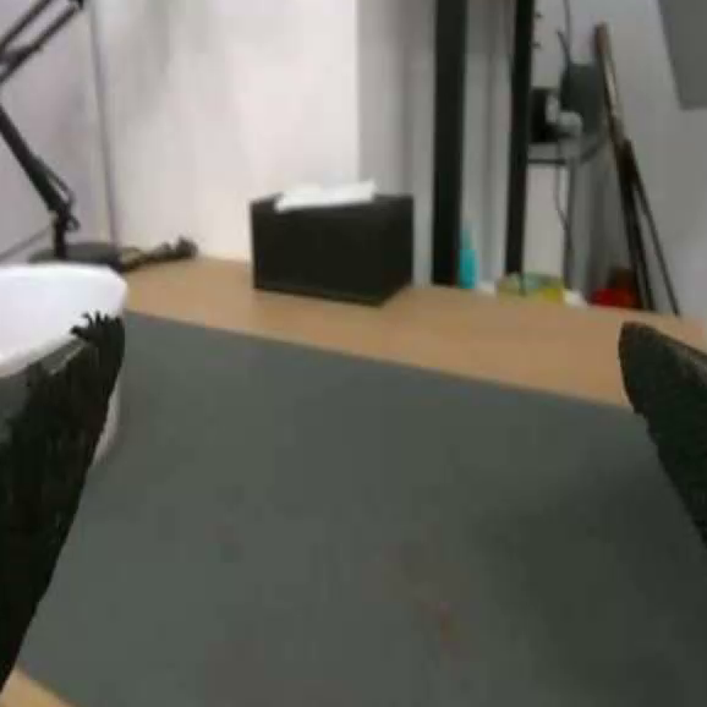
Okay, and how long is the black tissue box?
~8.8 inches
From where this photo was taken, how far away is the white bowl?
~21.1 inches
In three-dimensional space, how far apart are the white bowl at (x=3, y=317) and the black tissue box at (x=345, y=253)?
~15.9 inches
